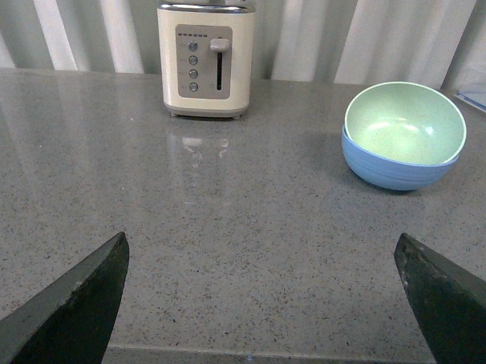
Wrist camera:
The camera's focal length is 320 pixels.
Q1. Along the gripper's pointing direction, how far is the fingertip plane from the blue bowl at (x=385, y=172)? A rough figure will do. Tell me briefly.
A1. Approximately 23 cm.

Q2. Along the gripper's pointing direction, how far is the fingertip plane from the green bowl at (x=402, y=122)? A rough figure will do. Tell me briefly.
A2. Approximately 33 cm.

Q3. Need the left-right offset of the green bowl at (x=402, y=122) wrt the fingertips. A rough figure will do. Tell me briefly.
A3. About 22 cm right, I think.

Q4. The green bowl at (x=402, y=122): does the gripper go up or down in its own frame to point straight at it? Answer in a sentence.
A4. Move the gripper down.

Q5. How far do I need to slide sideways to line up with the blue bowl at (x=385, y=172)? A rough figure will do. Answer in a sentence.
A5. That's 16 cm right.

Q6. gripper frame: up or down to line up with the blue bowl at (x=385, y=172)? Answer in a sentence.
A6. Move down.

